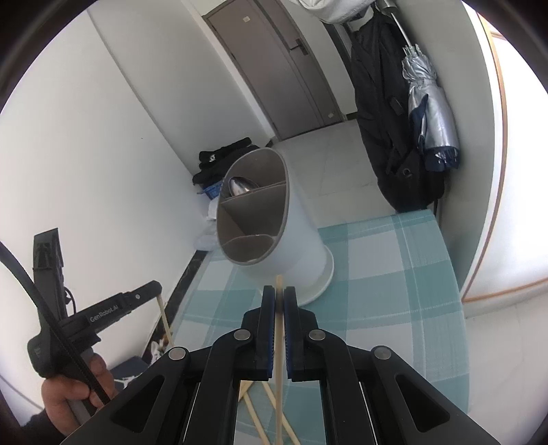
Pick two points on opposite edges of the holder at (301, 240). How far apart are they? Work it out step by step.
Actual span: about 10.4 cm
Edge pixels: (224, 254), (307, 213)
Apparent span = sqrt((307 - 224)^2 + (254 - 213)^2) = 93 px
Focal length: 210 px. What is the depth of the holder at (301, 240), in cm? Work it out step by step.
Depth = focal length * actual span / apparent span = 210 * 10.4 / 93 = 23.5 cm
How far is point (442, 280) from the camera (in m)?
0.188
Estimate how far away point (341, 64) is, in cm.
153.8
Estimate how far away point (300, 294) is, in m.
0.251
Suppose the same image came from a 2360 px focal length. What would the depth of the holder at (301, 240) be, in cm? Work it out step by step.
Depth = focal length * actual span / apparent span = 2360 * 10.4 / 93 = 263.9 cm
